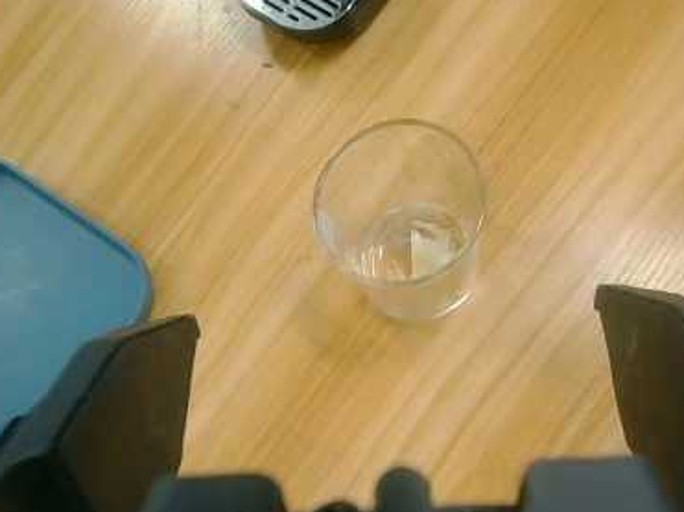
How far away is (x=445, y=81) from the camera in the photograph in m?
0.336

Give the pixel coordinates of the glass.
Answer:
(400,223)

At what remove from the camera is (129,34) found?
1.325 feet

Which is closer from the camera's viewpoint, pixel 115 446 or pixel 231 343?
pixel 115 446

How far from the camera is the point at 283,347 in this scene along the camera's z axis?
311 mm

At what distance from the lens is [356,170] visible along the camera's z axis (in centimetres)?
25.3

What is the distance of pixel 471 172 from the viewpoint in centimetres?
24.3

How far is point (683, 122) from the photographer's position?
0.963 feet

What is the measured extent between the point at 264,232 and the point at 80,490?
0.262m

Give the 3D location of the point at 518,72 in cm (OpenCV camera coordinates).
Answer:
(10.1, -10.3, 32.6)

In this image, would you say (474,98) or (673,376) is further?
(474,98)

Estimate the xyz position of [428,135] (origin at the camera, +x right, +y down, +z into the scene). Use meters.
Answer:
(0.037, -0.051, 0.243)

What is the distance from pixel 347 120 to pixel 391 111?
0.027m

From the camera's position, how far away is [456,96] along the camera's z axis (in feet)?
1.087

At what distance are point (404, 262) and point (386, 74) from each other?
0.381 feet

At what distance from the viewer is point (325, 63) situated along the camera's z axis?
360mm

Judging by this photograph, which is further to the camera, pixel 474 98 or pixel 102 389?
pixel 474 98

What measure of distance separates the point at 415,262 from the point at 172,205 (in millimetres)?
155
